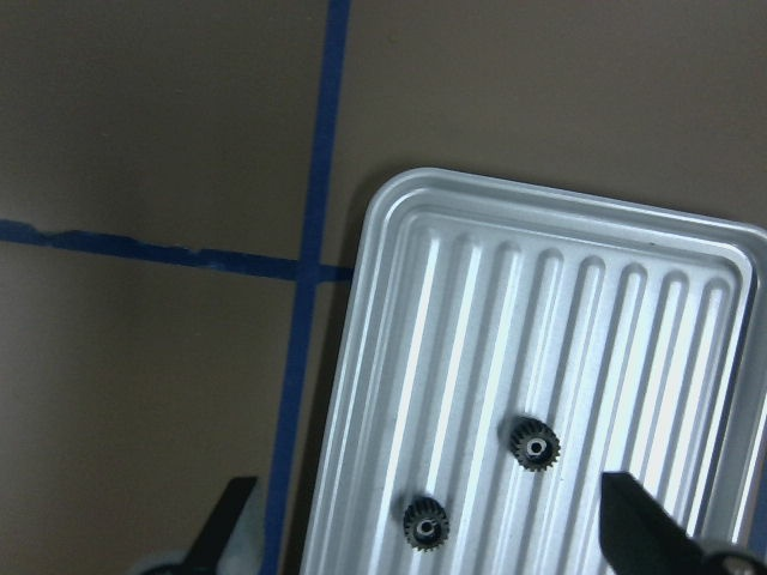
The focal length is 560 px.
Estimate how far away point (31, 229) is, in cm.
26.6
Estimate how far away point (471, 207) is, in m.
0.263
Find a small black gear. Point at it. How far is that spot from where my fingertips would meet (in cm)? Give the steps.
Where the fingertips would meet: at (427, 489), depth ≈ 16.0 cm
Small black gear: at (427, 526), depth ≈ 26.7 cm
Ahead = object depth − fingertip depth = 26.7 − 16.0 = 10.7 cm
Right of the fingertips ≈ 0.8 cm
Down from the fingertips ≈ 5.6 cm
Straight-line distance = √(ahead² + right² + down²) = √(10.7² + 0.8² + 5.6²) = 12.1 cm
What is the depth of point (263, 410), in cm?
27.3
